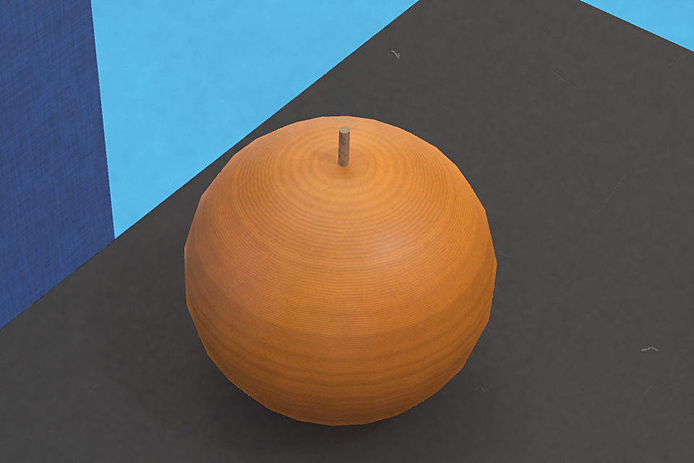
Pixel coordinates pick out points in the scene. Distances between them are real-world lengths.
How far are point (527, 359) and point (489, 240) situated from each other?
2.03 inches

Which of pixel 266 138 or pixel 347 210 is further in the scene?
pixel 266 138

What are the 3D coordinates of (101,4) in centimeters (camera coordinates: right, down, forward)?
(-26.6, -24.5, 180.2)

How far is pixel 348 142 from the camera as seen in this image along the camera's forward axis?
14.87 inches

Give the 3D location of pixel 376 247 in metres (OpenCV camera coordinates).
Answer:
(0.007, 0.004, 0.372)

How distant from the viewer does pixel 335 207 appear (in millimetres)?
375

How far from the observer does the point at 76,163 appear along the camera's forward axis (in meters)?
0.796

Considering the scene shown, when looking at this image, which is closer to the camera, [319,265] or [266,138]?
[319,265]

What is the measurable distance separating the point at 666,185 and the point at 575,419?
0.311 feet

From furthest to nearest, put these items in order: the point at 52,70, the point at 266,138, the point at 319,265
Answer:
the point at 52,70, the point at 266,138, the point at 319,265

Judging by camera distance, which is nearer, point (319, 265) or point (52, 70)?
point (319, 265)

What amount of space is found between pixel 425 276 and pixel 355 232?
1.9 cm

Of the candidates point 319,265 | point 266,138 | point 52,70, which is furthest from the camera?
point 52,70

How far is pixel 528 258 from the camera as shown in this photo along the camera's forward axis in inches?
18.19

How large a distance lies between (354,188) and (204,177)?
0.370ft

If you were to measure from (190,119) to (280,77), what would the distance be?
11.3 cm

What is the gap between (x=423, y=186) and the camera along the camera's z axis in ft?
1.259

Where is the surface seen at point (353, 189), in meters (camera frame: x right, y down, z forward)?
(0.001, -0.009, 0.378)

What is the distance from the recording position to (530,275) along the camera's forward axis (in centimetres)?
45.7

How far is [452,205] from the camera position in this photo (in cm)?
38.6

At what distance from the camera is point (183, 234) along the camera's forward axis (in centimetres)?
46.5

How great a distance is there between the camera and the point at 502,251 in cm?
46.4

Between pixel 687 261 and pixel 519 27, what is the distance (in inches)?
4.41
